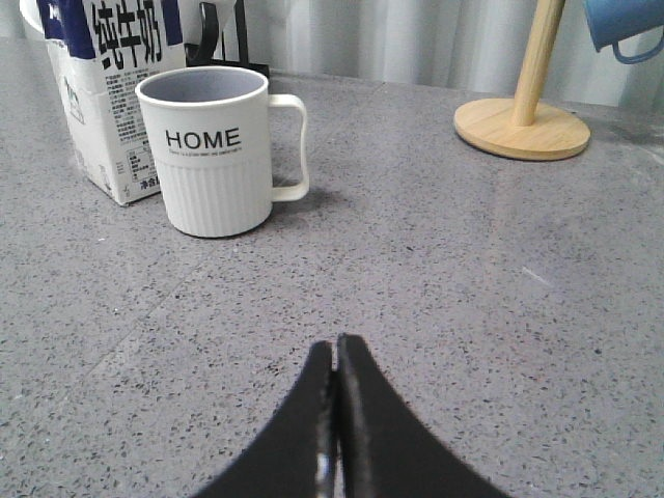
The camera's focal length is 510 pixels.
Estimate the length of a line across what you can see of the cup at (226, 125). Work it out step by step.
Physical size ≈ 11.7 cm
Endpoints: (211, 65), (253, 228)
Apparent size = sqrt((253 - 211)^2 + (228 - 65)^2) = 168 px
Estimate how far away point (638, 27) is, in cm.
41.1
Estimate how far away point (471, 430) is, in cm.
23.1
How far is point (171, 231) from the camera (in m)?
0.361
